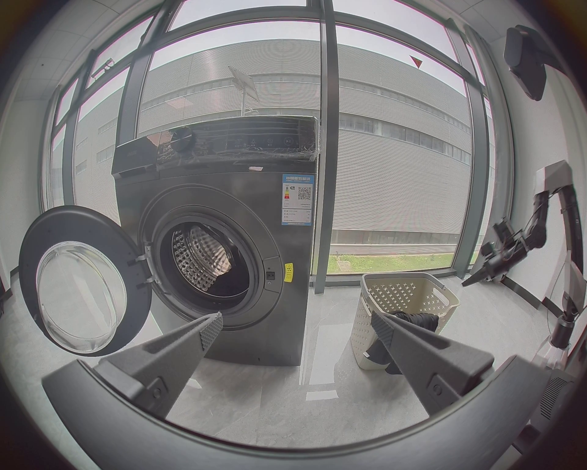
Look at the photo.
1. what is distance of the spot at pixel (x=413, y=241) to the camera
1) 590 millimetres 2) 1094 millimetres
2
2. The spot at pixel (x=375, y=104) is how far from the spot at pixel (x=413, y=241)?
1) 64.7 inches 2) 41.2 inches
2
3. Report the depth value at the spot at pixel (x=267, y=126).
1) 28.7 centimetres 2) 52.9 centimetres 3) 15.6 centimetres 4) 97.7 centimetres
1
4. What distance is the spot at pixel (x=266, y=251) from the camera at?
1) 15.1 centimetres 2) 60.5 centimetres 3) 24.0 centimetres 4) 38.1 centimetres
4
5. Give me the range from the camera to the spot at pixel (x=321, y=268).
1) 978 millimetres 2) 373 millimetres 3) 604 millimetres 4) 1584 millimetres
1
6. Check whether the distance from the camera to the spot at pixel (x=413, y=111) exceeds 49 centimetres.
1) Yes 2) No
1
